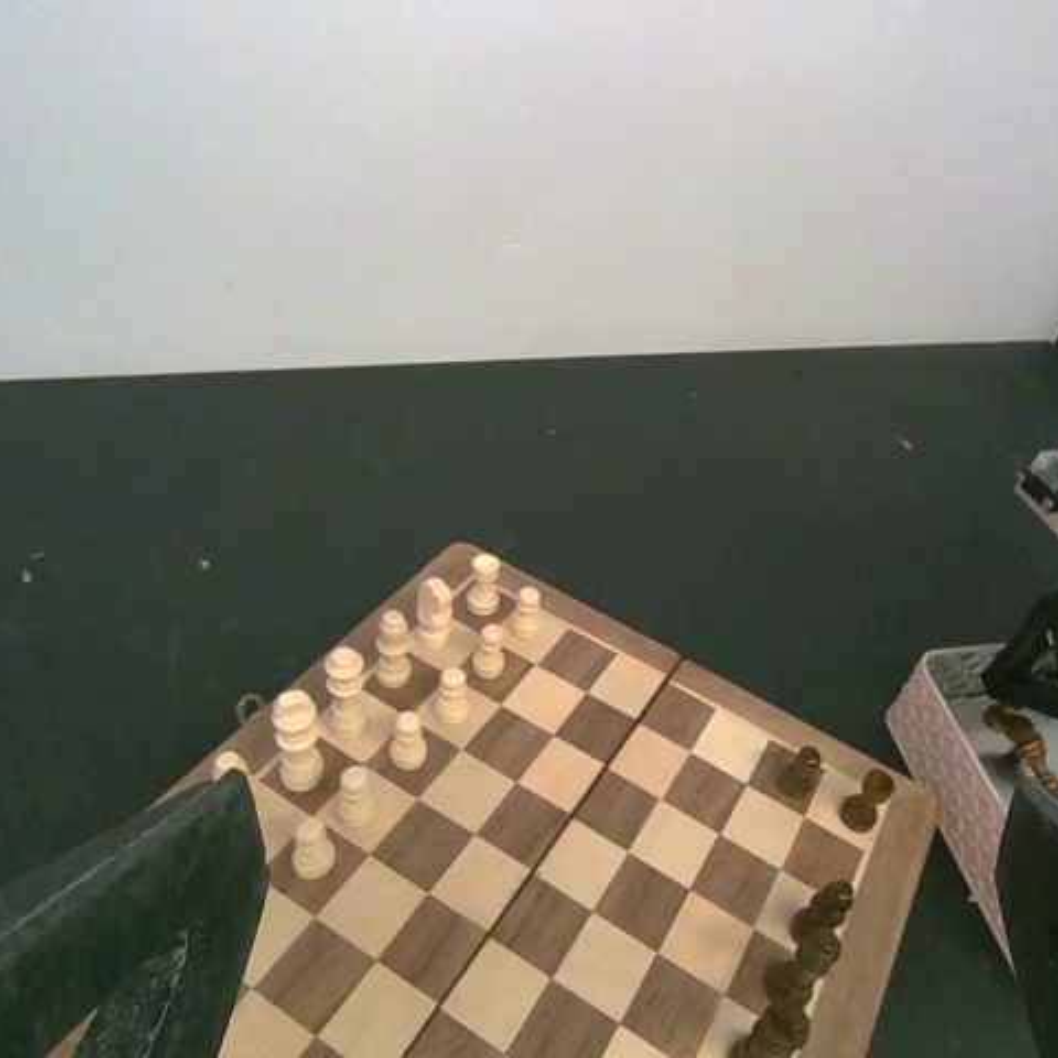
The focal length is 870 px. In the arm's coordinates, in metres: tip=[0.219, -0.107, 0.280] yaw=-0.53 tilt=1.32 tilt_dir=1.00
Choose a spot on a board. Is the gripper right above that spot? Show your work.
Board: pixel (589, 871)
Spot straight below the gripper: below the picture
Offset right in the picture ≈ 0.026 m
Offset up in the picture ≈ 0.130 m
Picture right, in the arm's axes = (cos(yaw), sin(yaw)) = (cos(-0.53), sin(-0.53)) = (0.863, -0.506)
Picture up, in the arm's axes = (-sin(yaw), cos(yaw)) = (0.506, 0.863)
Move = offset right × picture right + offset up × picture up = 0.026 × (0.863, -0.506) + 0.130 × (0.506, 0.863) = (0.088, 0.099) m
Target = tip + move = (0.219, -0.107) + (0.088, 0.099) = (0.307, -0.008) m
Length of the move = √(0.088² + 0.099²) = 0.132 m
Lined up (within 0.02 m)? 0.132 ≥ 0.02, so no
